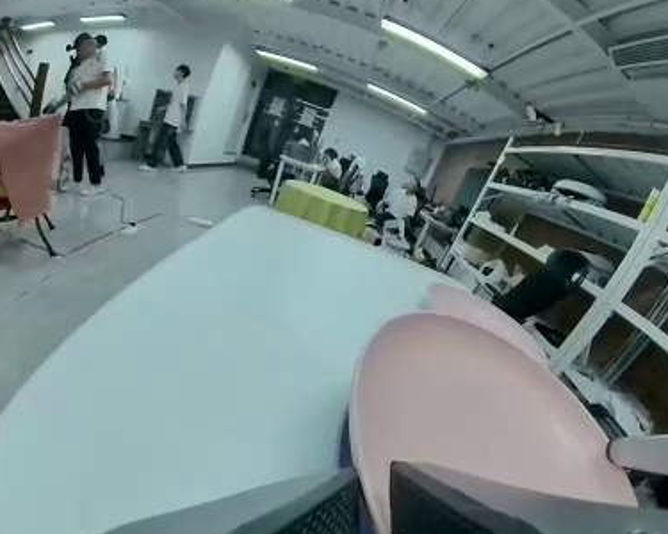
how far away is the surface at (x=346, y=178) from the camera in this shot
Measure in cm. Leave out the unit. 563.3
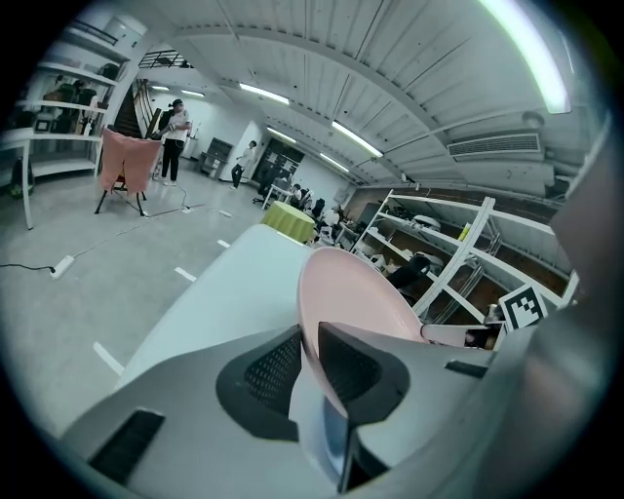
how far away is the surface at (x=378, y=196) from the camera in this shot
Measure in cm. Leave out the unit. 457.6
